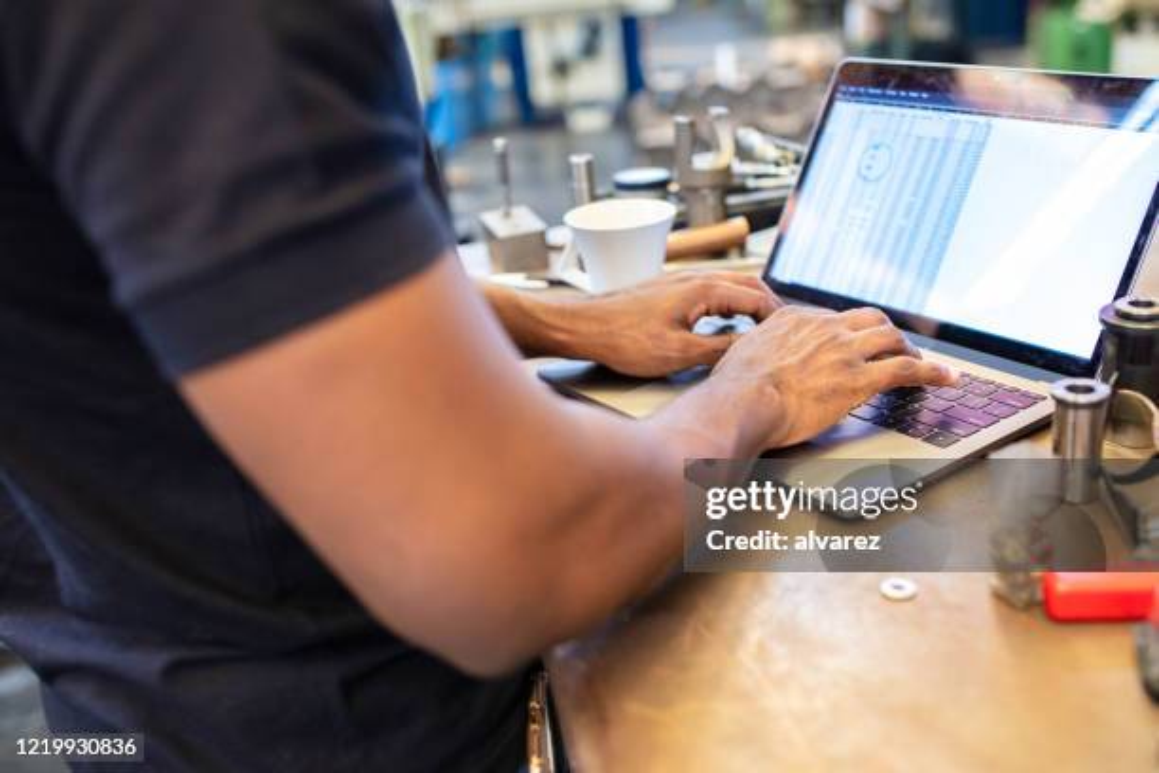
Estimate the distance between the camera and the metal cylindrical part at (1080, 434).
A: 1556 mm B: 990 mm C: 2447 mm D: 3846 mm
B
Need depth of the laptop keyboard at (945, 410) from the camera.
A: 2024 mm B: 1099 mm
B
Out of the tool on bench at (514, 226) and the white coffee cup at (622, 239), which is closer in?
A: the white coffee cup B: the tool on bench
A
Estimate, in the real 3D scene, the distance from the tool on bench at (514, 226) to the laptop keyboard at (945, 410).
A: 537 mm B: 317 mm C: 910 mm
A
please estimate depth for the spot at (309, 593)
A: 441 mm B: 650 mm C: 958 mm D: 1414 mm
C
